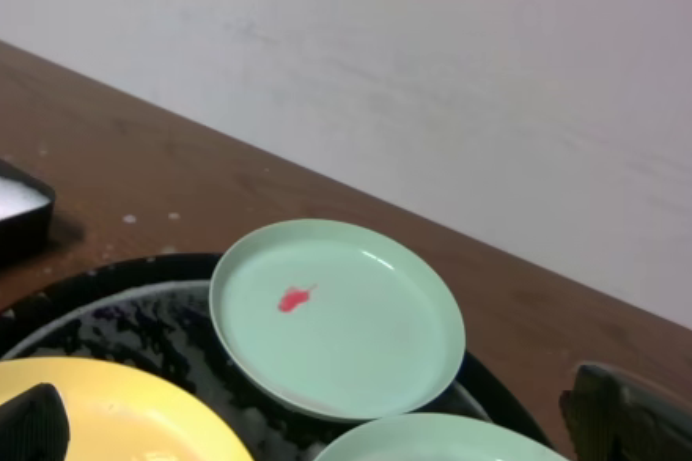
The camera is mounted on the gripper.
Taken left-right from the claw, the wet tray at column 123, row 313 is located 12.8 cm left.
Aligning the claw with the yellow plate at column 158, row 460 in the gripper's own frame takes 7.6 cm left and 14.8 cm down.
Ignoring sideways offset, the yellow plate is ahead of the fingertips along the gripper's axis by 11.9 cm.
Seen from the camera, the wet tray at column 123, row 313 lies at a depth of 36.1 cm.
